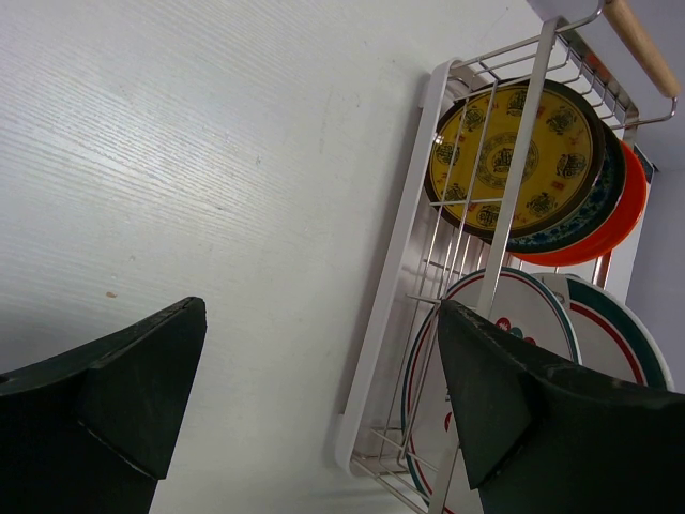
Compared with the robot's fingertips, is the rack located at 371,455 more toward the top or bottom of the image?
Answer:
Bottom
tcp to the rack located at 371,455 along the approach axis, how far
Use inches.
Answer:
1.3 inches
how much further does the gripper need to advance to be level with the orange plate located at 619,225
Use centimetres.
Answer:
18.6 centimetres
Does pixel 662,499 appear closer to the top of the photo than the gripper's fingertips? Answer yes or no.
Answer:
No
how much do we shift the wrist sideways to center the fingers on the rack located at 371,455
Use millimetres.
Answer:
43 millimetres right
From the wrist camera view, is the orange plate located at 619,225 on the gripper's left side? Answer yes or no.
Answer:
No
